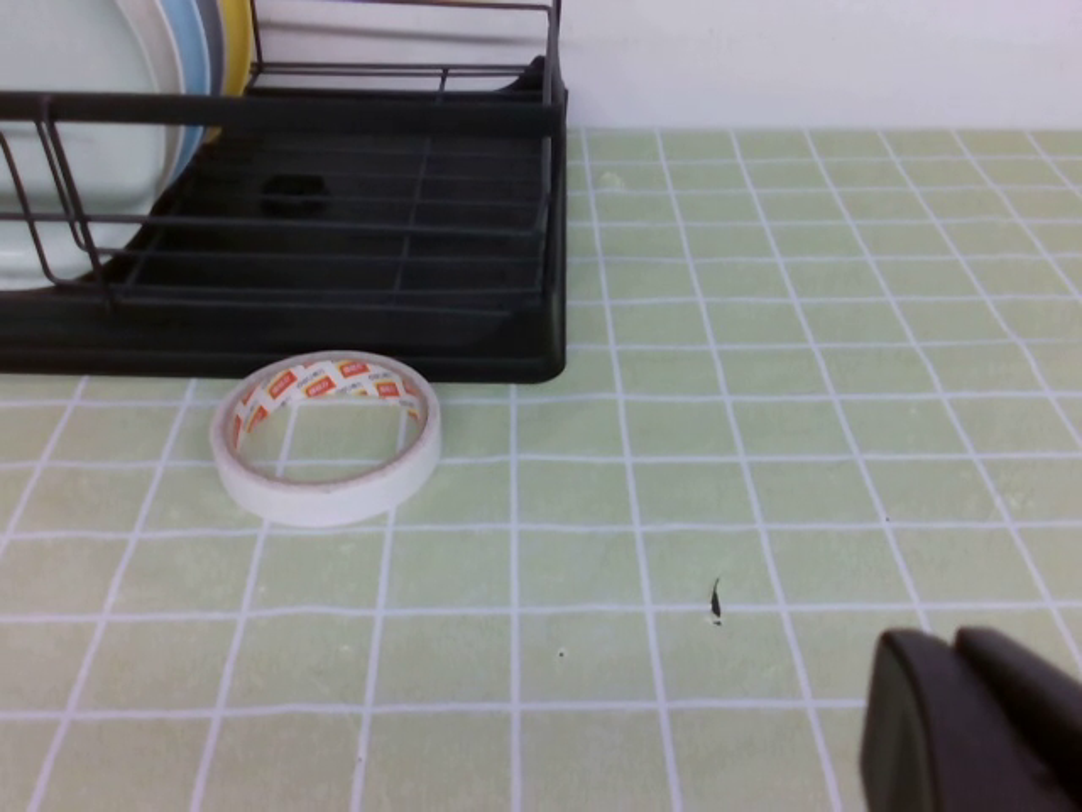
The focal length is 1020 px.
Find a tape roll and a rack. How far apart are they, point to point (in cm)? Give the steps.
Tape roll: pixel (335, 503), depth ≈ 37.0 cm
Rack: pixel (366, 195), depth ≈ 53.7 cm
Offset in the image plane ≈ 15.0 cm
Depth offset = 53.7 − 37.0 = 16.7 cm
Total distance = √(offset in the image plane² + depth offset²) = √(15.0² + 16.7²) = 22.4 cm
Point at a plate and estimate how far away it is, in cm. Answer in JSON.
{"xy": [58, 43], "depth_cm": 45.9}
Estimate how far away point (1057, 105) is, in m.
0.638
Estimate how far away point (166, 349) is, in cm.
43.6
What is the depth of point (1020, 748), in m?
0.089
